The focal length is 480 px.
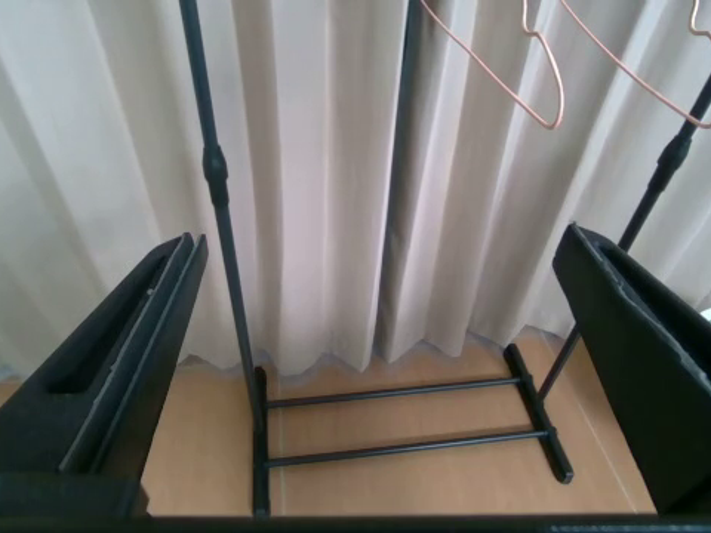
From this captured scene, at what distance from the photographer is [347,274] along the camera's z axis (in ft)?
3.866

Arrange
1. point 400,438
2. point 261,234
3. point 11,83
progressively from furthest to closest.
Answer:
point 400,438 > point 261,234 > point 11,83

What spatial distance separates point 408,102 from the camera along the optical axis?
0.877 m

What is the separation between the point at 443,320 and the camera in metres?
1.352

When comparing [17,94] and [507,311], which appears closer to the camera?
[17,94]

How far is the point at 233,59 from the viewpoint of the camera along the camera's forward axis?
2.622 ft

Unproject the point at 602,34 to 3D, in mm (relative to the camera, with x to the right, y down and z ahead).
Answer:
(429, -405, 850)

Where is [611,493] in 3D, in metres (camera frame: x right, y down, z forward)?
(0.623, 0.555, 1.190)

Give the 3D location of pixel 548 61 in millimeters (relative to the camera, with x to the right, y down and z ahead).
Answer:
(354, -377, 894)

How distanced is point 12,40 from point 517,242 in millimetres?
1077

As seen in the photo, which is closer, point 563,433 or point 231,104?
point 231,104

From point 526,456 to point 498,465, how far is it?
8.1cm

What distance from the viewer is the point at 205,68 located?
1.935 feet

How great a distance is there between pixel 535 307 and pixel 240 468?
37.33 inches

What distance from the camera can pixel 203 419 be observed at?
1.286 meters

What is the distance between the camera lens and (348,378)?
1392 mm

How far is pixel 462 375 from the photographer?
4.659 ft

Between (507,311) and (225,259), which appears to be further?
(507,311)

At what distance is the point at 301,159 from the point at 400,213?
0.246 metres

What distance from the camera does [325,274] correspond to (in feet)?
3.967

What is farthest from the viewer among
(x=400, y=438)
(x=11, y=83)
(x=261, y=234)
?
(x=400, y=438)

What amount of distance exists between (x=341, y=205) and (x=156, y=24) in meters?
0.483

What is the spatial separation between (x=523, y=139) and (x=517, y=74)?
8.53 inches
